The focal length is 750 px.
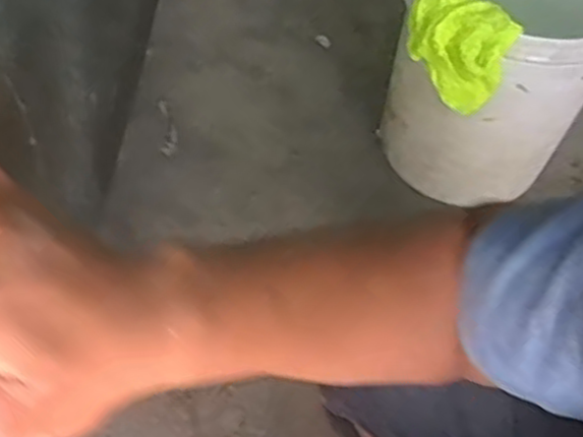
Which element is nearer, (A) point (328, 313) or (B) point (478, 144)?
(A) point (328, 313)

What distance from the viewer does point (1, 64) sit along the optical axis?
1.222 feet

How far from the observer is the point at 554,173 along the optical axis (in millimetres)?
1347

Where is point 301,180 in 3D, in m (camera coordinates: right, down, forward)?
(0.016, -0.066, 1.286)

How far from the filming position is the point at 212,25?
57.34 inches

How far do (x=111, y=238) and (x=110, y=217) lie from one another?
4.1cm

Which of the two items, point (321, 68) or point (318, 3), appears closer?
point (321, 68)

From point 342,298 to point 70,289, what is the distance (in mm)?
138

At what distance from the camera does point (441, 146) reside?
116.5cm

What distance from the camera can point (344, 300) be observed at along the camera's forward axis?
351 millimetres

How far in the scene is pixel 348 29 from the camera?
1.529 m

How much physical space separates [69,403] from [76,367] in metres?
0.013

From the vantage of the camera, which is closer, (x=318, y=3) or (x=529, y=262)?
(x=529, y=262)

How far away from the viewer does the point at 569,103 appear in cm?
104.2

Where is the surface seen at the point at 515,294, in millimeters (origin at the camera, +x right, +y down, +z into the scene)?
(96, 32, 345)

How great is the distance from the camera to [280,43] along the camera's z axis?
1462 millimetres

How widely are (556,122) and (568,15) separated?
202 millimetres

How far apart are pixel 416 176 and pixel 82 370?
1.037 meters

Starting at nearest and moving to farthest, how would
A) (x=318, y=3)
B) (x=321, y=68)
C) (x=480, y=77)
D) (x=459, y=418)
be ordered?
(x=459, y=418) < (x=480, y=77) < (x=321, y=68) < (x=318, y=3)

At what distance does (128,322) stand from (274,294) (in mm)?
77

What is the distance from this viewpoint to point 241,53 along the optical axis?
4.642 feet

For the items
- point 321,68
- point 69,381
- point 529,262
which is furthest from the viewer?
point 321,68

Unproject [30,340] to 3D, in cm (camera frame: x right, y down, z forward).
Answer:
(-8.6, 4.0, 24.1)
